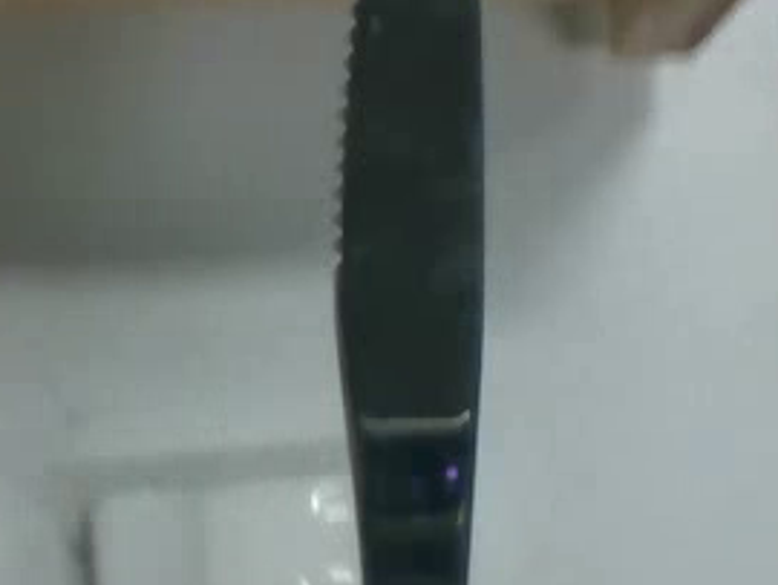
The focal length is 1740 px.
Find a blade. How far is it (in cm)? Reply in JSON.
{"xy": [407, 292], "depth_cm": 17.2}
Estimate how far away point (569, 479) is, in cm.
35.8
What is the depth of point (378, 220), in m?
0.171
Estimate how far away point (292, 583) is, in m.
0.341
